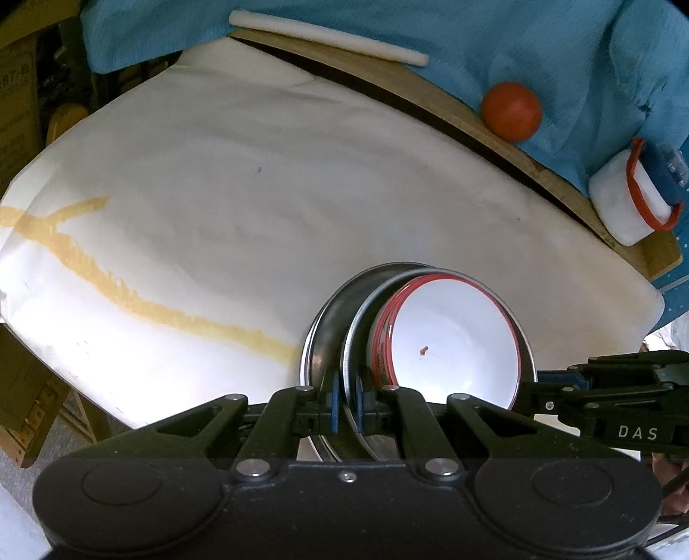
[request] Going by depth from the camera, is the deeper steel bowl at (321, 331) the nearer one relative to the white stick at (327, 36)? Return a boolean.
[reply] true
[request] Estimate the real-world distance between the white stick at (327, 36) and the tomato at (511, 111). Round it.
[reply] approximately 21 cm
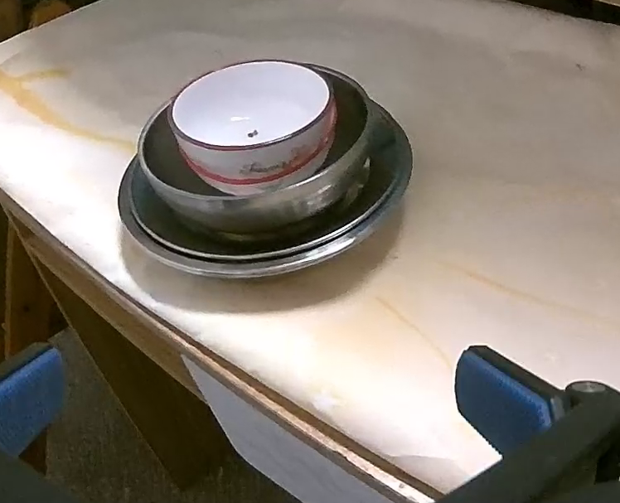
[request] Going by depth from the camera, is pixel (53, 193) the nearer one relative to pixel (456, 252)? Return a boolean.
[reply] false
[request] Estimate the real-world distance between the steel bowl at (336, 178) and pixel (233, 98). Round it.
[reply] approximately 7 cm
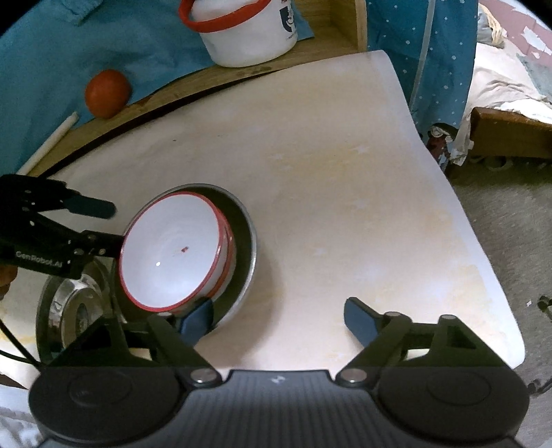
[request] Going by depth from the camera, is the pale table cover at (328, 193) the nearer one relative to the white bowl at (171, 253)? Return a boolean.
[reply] false
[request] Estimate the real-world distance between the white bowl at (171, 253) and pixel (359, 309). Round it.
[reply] approximately 12 cm
